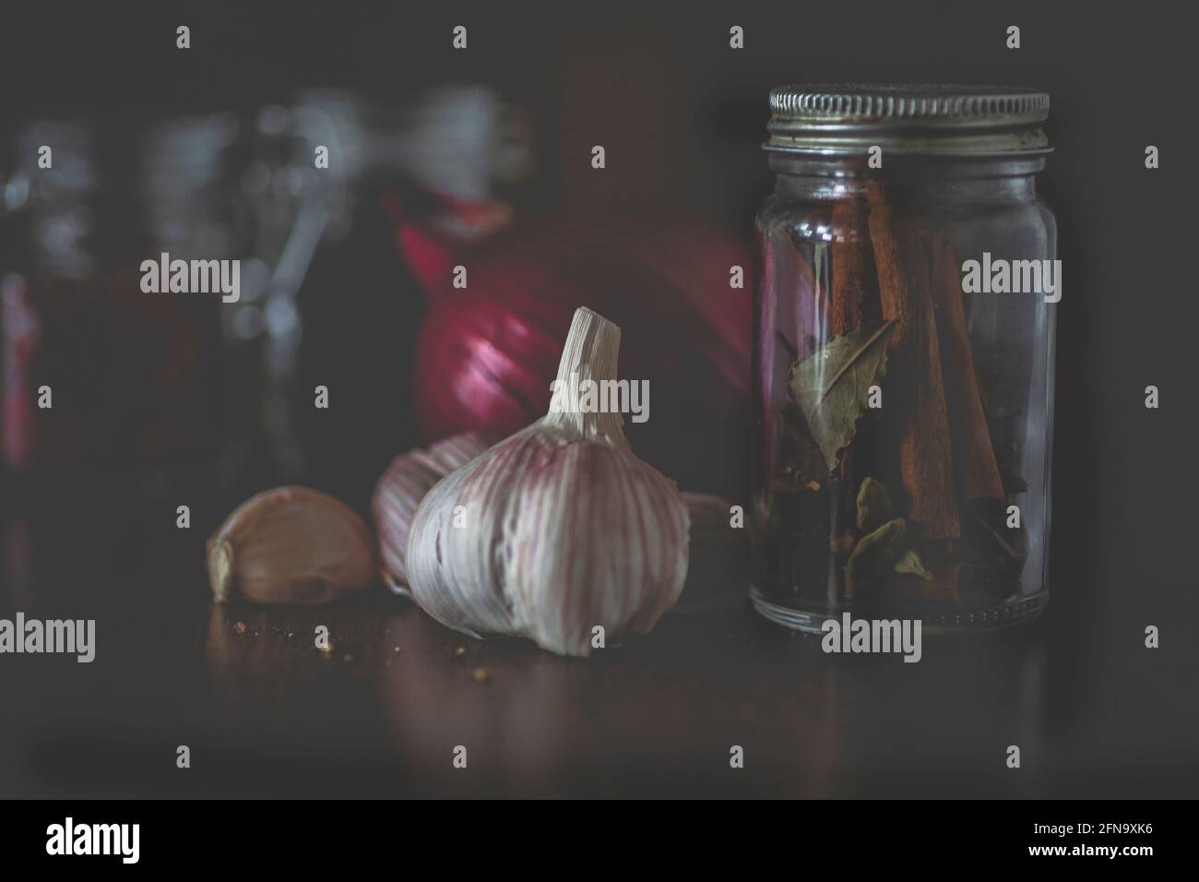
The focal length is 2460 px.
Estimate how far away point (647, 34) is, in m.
0.553
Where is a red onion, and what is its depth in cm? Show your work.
Pixel: (608, 280)
Opposite edges: (431, 299), (747, 362)
Apparent size = sqrt((747 - 431)^2 + (362 - 299)^2) = 322 px
Real size: about 7.1 cm
Distance = focal length * real size / apparent size = 2460 * 7.1 / 322 = 54.2 cm
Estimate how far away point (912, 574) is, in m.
0.497
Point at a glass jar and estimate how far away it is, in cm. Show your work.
Pixel: (906, 359)
Opposite edges: (900, 613), (910, 90)
Apparent size = sqrt((910 - 900)^2 + (613 - 90)^2) = 523 px
Real size: about 10.5 cm
Distance = focal length * real size / apparent size = 2460 * 10.5 / 523 = 49.4 cm
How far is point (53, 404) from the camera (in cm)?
58.1
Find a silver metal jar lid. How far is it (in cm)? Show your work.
Pixel: (907, 120)
Opposite edges: (770, 118), (1043, 120)
Apparent size = sqrt((1043 - 770)^2 + (120 - 118)^2) = 273 px
Real size: about 5.3 cm
Distance = focal length * real size / apparent size = 2460 * 5.3 / 273 = 47.8 cm
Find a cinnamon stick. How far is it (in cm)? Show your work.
Pixel: (915, 370)
Opposite edges: (879, 184), (939, 538)
Apparent size = sqrt((939 - 879)^2 + (538 - 184)^2) = 359 px
Real size: about 7.1 cm
Distance = focal length * real size / apparent size = 2460 * 7.1 / 359 = 48.7 cm
